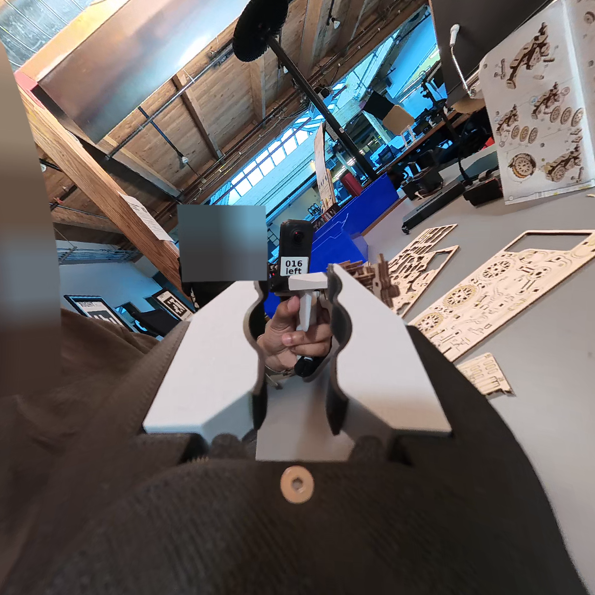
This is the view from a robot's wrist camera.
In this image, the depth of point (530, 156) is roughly 29.9 cm.
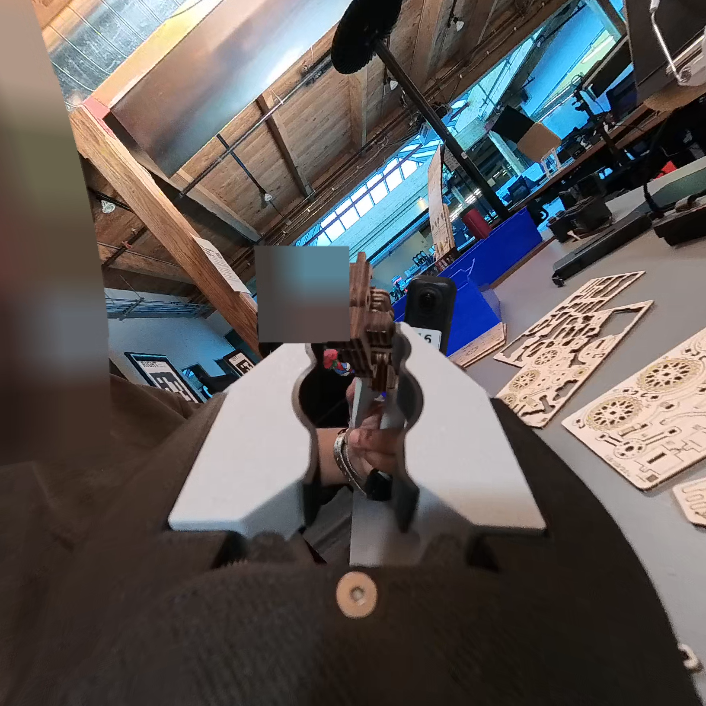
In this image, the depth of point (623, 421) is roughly 21.6 cm.
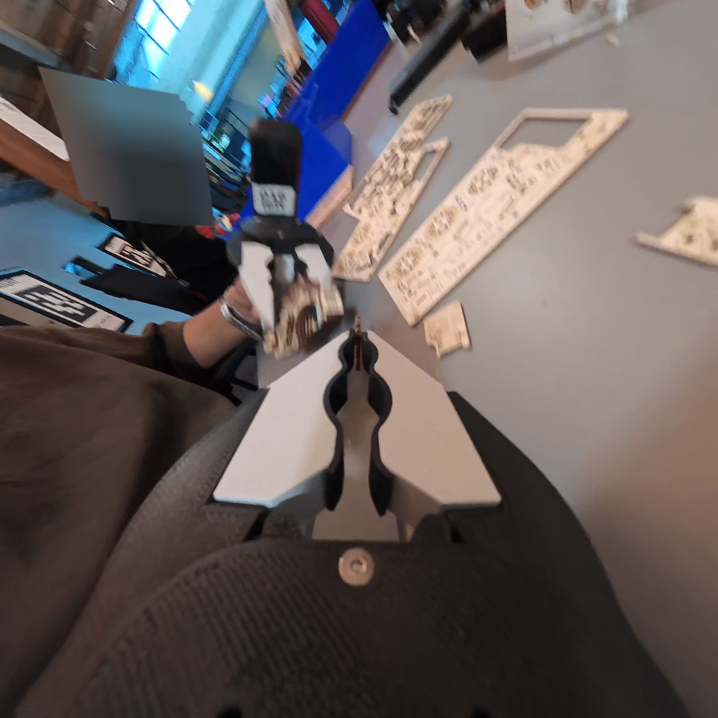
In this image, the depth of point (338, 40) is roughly 71.0 cm.
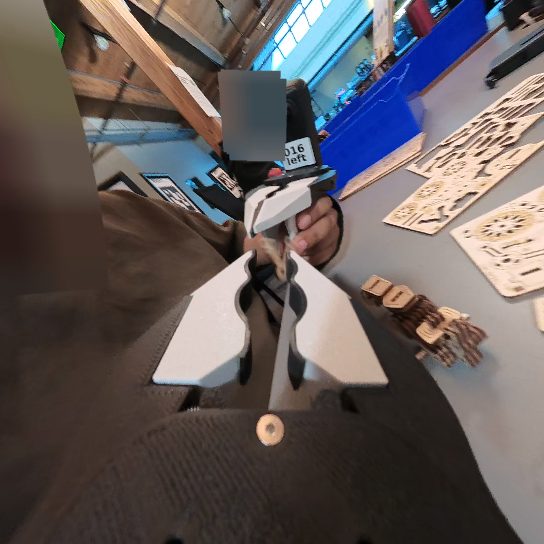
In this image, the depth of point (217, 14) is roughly 404.4 cm.
